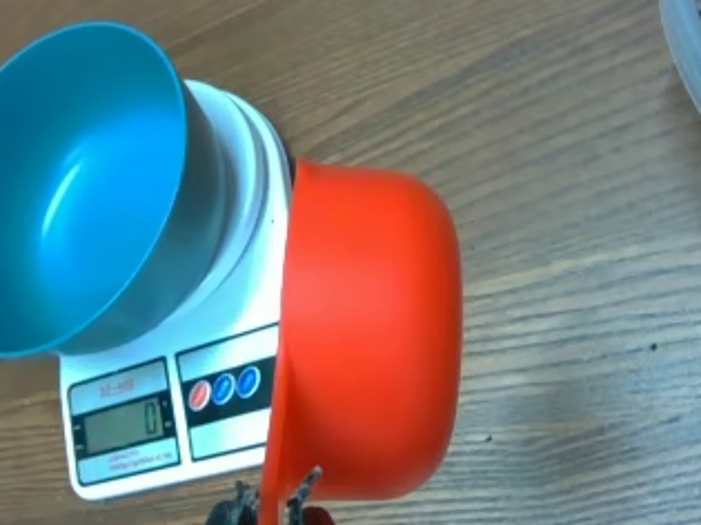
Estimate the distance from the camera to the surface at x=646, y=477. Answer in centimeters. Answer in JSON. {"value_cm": 28.6}
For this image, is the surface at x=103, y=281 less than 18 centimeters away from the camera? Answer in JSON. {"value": false}
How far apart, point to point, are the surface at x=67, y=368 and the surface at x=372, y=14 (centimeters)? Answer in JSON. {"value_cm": 26.1}
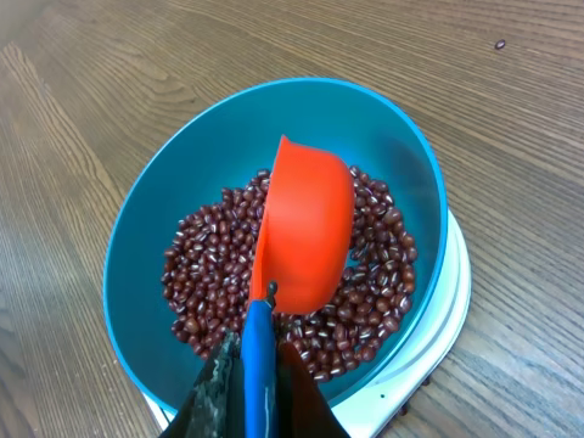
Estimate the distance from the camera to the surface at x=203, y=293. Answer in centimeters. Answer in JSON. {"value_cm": 22.3}
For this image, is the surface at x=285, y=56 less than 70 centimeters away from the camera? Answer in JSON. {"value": true}
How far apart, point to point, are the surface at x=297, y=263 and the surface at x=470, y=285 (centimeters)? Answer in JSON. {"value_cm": 13.3}
